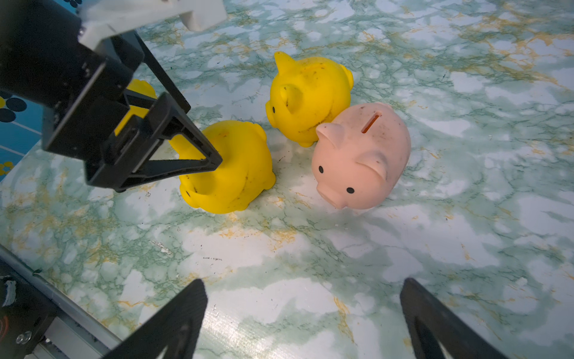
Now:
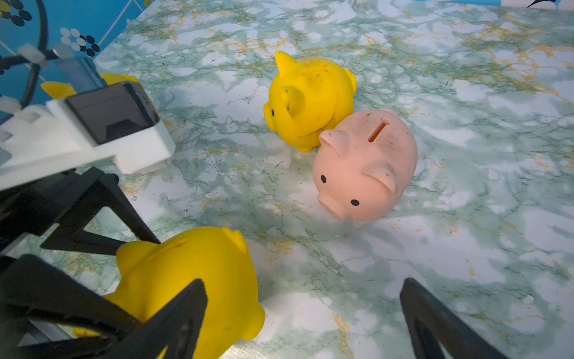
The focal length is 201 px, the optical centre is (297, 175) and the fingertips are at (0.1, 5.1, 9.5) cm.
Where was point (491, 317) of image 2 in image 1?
[484, 298]
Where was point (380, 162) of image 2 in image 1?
[373, 152]
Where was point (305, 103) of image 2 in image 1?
[303, 100]
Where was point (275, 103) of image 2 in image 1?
[275, 101]
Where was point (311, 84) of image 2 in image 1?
[309, 81]
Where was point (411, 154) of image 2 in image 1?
[403, 143]
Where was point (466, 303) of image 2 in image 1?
[460, 286]
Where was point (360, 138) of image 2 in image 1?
[354, 130]
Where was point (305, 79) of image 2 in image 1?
[303, 77]
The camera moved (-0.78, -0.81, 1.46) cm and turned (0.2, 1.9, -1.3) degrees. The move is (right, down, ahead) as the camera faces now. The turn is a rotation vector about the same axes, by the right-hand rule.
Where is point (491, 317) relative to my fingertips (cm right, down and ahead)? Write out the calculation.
Match in image 1: (484, 298)
Lens distortion: small
With the camera's turn undone = (484, 298) rotated by (-0.2, -1.9, 1.3) degrees = (470, 299)
Disparity in x = 470 - 491 = -21 px
Pixels from centre = 470 - 297 = 173 px
Depth = (focal length * move right - pixels from centre * move ahead) / disparity = (201 * (-0.78) - 173 * 1.46) / (-21) = (-156.78 - 252.58) / (-21) = -409.36 / (-21) = 19.5 cm
Right of the camera: about 18.8 cm
Down from the camera: about 12.9 cm
Offset = (right, down, depth) - fingertips = (18.8, 12.9, 19.5) - (0.1, 5.1, 9.5) = (18.7, 7.8, 10.0) cm
Would closing now pinch that exact spot? no
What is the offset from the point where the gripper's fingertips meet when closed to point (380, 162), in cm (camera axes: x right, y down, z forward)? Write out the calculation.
Match in image 1: (373, 152)
Lens distortion: small
With the camera's turn undone = (373, 152) rotated by (-0.2, -1.9, 1.3) degrees = (366, 155)
Disparity in x = 366 - 380 = -14 px
Pixels from centre = 366 - 297 = 69 px
Depth = (focal length * move right - pixels from centre * move ahead) / disparity = (201 * (-0.78) - 69 * 1.46) / (-14) = (-156.78 - 100.74) / (-14) = -257.52 / (-14) = 18.4 cm
Right of the camera = (x - centre x) * depth / focal length = (380 - 297) * 18.4 / 201 = 7.6 cm
Down from the camera = (y - centre y) * depth / focal length = (162 - 175) * 18.4 / 201 = -1.2 cm
Offset = (right, down, depth) - fingertips = (7.6, -1.2, 18.4) - (0.1, 5.1, 9.5) = (7.5, -6.3, 8.9) cm
Would closing now pinch that exact spot? no
